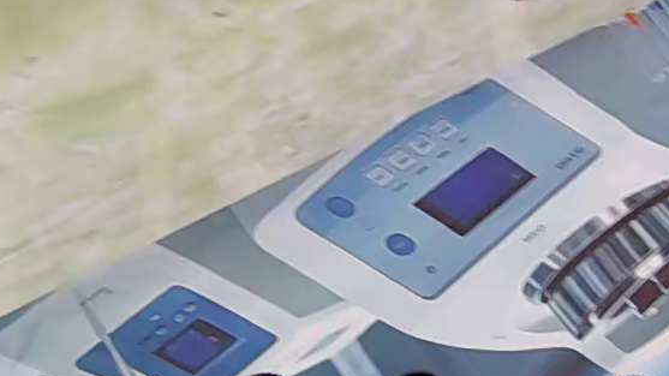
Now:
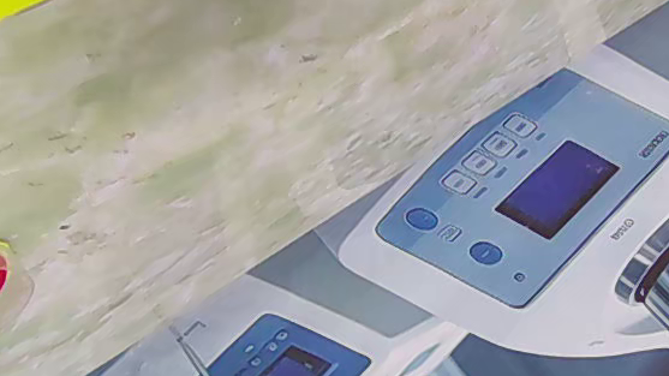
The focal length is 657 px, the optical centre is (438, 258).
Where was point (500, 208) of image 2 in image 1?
[418, 203]
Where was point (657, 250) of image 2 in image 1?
[565, 256]
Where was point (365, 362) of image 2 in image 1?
[272, 339]
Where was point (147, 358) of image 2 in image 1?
[46, 319]
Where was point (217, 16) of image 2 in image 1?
out of view
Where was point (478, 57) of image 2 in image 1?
[397, 48]
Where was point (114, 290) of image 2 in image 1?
[13, 230]
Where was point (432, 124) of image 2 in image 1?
[354, 112]
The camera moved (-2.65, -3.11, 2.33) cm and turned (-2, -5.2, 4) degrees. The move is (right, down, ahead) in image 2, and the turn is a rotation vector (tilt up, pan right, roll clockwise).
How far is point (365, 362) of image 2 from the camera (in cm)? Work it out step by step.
Match in image 1: (272, 339)
Lens distortion: small
Corrected for the turn = (272, 339) rotated by (2, 5.2, -4) degrees = (340, 324)
Shift in y = 324 - 362 = -38 px
Pixels from centre = 324 - 258 = 66 px
Depth = (focal length × move down - pixels from centre × move ahead) / shift = (657 × (-3.11) - 66 × 2.33) / (-38) = (-2043.27 - 153.78) / (-38) = -2197.05 / (-38) = 57.8 cm
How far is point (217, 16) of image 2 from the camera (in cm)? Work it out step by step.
Match in image 1: out of view, so can't triangulate
Depth by eye ≈ 22.4 cm
